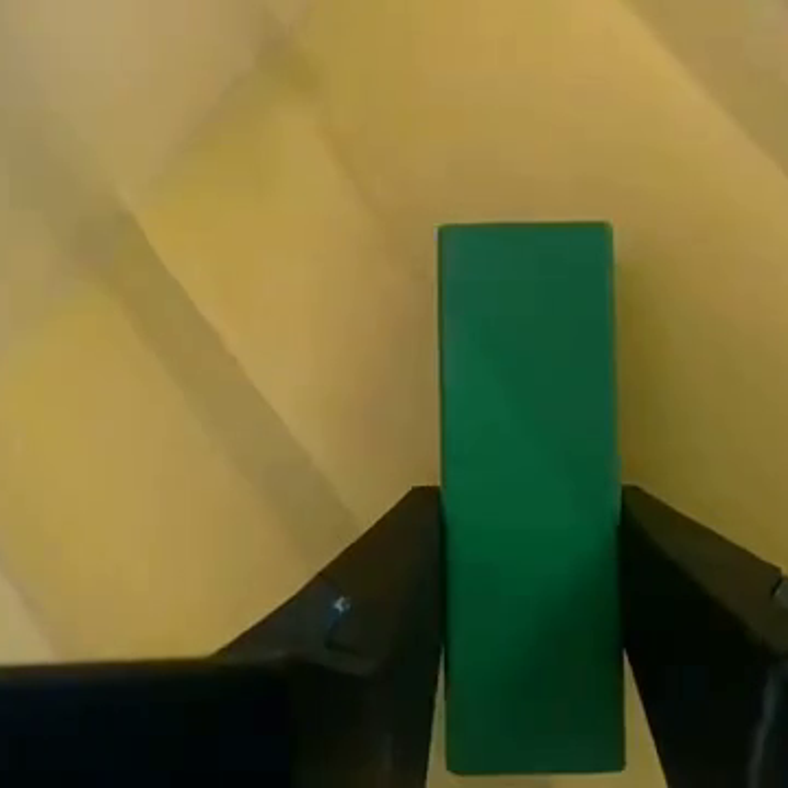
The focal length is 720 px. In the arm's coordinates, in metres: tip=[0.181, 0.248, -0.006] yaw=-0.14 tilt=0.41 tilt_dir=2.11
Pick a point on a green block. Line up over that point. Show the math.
Green block: pixel (526, 493)
Going straight down, the gripper lands at: (549, 516)
Gap right in the picture ≈ -0.001 m
Gap up in the picture ≈ 0.006 m
Picture right, in the arm's axes = (cos(yaw), sin(yaw)) = (cos(-0.14), sin(-0.14)) = (0.990, -0.140)
Picture up, in the arm's axes = (-sin(yaw), cos(yaw)) = (0.140, 0.990)
Move = gap right · picture right + gap up · picture up = -0.001 · (0.990, -0.140) + 0.006 · (0.140, 0.990) = (0.000, 0.006) m
New position = tip + move = (0.181, 0.248) + (0.000, 0.006) = (0.181, 0.254) m
Distance to move = √(0.000² + 0.006²) = 0.006 m
Lined up before the move (within 0.02 m)? 0.006 < 0.02, so yes
